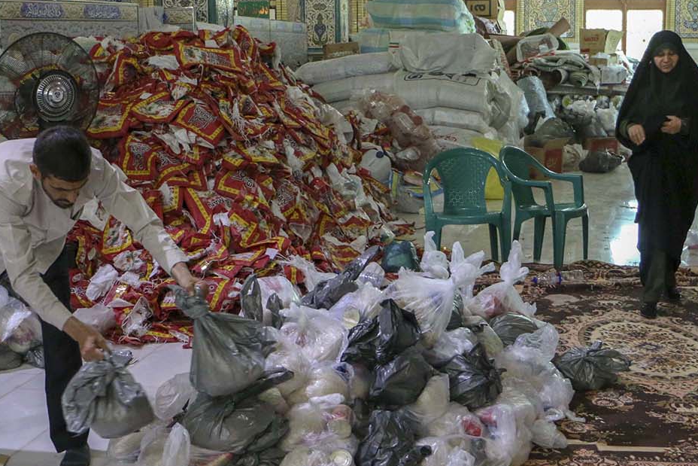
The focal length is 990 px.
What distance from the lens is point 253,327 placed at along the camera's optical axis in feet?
9.71

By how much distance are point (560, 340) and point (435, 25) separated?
24.6 ft

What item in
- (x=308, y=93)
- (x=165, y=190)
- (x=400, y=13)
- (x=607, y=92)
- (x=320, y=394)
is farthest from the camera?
(x=607, y=92)

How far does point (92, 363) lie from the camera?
2930 mm

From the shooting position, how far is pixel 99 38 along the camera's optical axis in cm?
707

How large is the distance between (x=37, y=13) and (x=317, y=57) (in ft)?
17.5

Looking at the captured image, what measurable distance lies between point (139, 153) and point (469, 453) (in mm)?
3405

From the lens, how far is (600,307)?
5.33 m

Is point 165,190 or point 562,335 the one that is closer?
point 562,335

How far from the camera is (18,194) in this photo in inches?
114

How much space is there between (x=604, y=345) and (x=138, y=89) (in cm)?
337

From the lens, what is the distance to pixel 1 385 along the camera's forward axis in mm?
4257

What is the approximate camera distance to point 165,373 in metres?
4.36

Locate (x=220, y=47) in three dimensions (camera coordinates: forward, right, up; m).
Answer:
(6.76, -0.88, 1.26)

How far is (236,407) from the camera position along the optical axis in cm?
290

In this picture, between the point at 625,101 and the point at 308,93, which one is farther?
the point at 308,93

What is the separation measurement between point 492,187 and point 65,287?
20.4 feet

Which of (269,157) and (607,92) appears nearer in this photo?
(269,157)

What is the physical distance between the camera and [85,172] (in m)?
2.78

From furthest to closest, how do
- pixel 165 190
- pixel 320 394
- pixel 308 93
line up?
pixel 308 93
pixel 165 190
pixel 320 394

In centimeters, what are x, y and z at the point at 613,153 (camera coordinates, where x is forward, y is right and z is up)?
(1169, 312, 93)

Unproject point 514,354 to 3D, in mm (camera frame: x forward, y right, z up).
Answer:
(3718, 626, -458)

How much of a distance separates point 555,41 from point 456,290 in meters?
11.3
